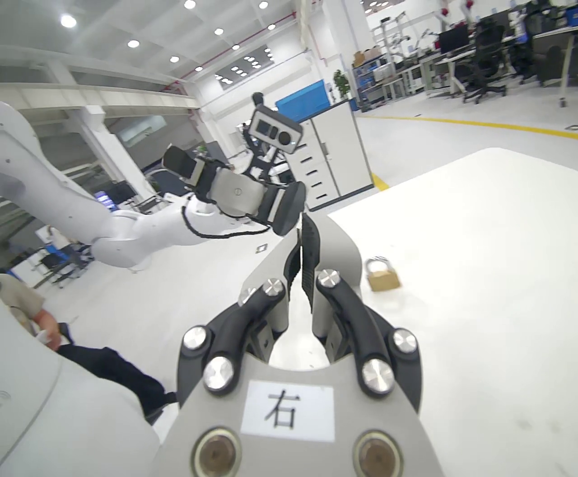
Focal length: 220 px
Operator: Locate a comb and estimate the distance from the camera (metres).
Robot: I don't see any comb in this image.
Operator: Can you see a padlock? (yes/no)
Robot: yes
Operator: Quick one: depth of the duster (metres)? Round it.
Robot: I don't see any duster in this image.
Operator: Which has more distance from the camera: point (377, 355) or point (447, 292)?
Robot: Point (447, 292) is farther.
